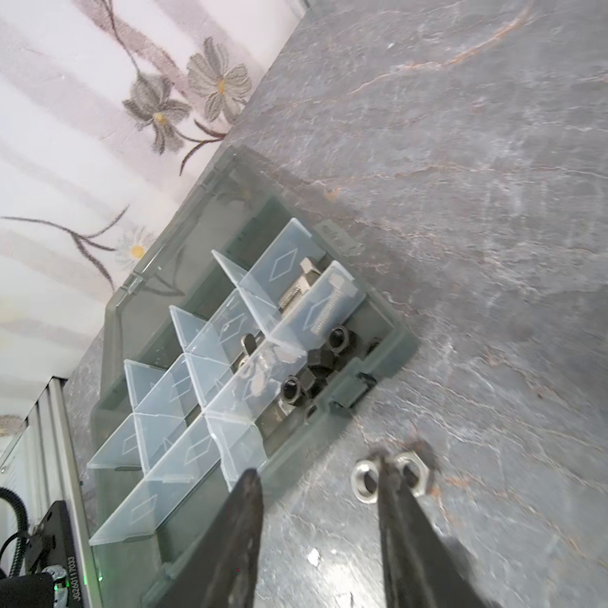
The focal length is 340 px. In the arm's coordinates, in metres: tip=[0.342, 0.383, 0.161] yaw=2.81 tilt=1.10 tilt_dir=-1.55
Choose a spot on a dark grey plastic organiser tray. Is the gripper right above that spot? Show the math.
Dark grey plastic organiser tray: at (148, 558)
Where the gripper would land: (455, 494)
Offset right in the image ≈ -0.263 m
Offset up in the image ≈ -0.042 m
Image right, in the arm's axes = (cos(yaw), sin(yaw)) = (cos(2.81), sin(2.81)) = (-0.946, 0.326)
Image up, in the arm's axes = (-sin(yaw), cos(yaw)) = (-0.326, -0.946)
Move = offset right × image right + offset up × image up = -0.263 × (-0.946, 0.326) + (-0.042) × (-0.326, -0.946) = (0.262, -0.046) m
Target = tip + move = (0.342, 0.383) + (0.262, -0.046) = (0.604, 0.337) m
Distance to move = √(0.262² + (-0.046)²) = 0.266 m
Lined up (within 0.02 m)? 0.266 ≥ 0.02, so no
